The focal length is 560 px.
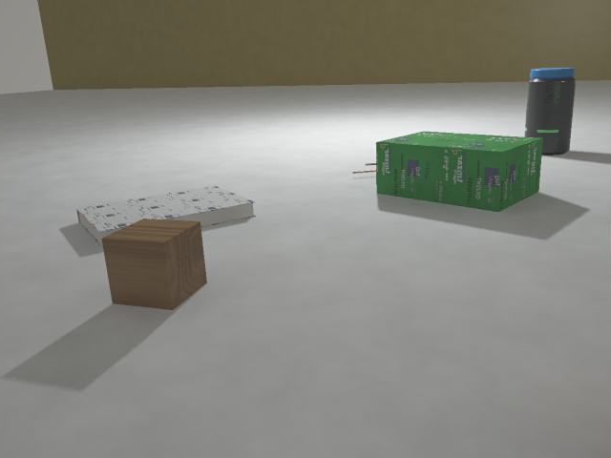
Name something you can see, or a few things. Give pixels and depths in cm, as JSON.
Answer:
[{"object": "jar", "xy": [551, 108], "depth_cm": 94.0}, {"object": "cube", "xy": [155, 262], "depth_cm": 42.4}, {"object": "book", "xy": [166, 206], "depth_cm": 67.2}, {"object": "box", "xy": [459, 168], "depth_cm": 66.6}]

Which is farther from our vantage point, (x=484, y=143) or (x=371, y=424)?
(x=484, y=143)

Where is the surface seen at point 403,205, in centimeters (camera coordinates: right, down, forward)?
(12.3, -2.9, 69.4)

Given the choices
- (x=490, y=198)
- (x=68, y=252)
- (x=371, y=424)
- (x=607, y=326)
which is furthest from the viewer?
(x=490, y=198)

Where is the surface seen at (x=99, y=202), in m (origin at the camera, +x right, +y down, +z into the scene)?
(-0.289, -0.037, 0.788)

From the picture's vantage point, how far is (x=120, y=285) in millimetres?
441

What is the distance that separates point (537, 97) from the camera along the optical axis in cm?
95.0

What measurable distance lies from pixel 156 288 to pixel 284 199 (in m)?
0.344

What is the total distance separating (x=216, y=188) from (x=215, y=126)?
37.16 inches

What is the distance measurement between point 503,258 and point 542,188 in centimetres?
29.0

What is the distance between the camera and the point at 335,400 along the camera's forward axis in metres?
0.308

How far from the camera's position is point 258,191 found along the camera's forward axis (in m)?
0.809

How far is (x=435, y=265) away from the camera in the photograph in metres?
0.493

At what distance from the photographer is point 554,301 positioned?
0.412 meters

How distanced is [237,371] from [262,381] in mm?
20

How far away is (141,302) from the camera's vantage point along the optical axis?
0.439 m

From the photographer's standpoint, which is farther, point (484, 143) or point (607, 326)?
point (484, 143)

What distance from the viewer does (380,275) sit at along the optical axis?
1.569 feet
